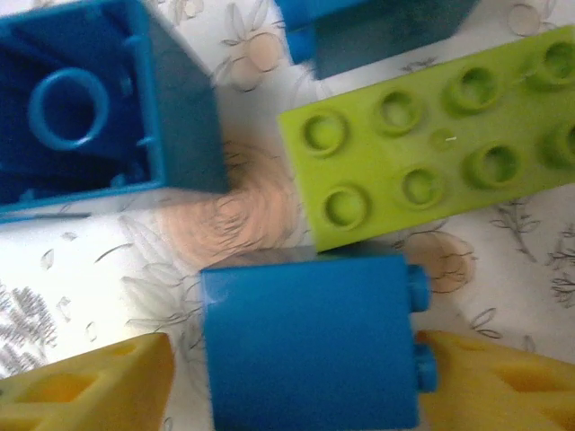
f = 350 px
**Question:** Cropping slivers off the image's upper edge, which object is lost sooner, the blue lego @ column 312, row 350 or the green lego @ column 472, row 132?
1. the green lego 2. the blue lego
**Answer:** 1. the green lego

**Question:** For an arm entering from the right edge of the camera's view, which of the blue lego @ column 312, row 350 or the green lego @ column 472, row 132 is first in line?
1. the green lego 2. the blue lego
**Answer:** 1. the green lego

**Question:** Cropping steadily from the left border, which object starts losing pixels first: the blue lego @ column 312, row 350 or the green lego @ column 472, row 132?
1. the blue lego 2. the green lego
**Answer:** 1. the blue lego

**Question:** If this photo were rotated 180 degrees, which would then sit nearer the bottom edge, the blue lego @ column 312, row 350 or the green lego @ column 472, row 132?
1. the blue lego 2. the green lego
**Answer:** 2. the green lego

